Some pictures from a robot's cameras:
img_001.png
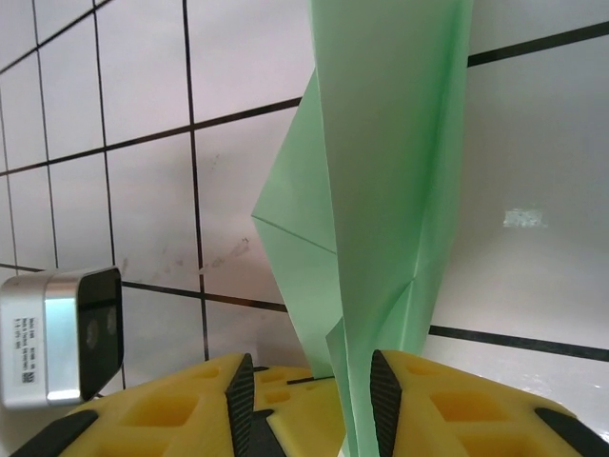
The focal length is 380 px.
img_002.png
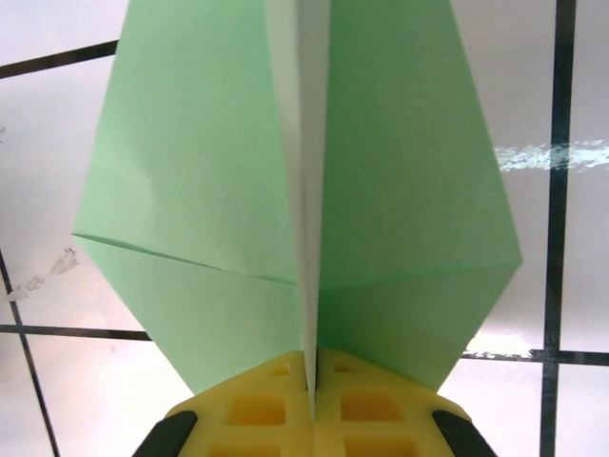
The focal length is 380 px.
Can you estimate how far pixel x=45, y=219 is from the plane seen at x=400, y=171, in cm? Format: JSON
{"result_cm": 13.4}

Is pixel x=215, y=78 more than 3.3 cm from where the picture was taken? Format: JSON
{"result": true}

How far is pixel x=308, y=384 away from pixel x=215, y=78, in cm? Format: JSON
{"result_cm": 6.6}

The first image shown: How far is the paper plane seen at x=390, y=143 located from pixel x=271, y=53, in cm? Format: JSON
{"result_cm": 8.3}

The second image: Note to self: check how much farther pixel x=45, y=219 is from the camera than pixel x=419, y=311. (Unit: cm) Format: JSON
{"result_cm": 5.5}

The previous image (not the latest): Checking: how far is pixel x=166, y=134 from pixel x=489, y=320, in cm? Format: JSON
{"result_cm": 20.6}

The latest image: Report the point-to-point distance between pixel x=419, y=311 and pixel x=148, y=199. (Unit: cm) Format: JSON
{"result_cm": 6.7}

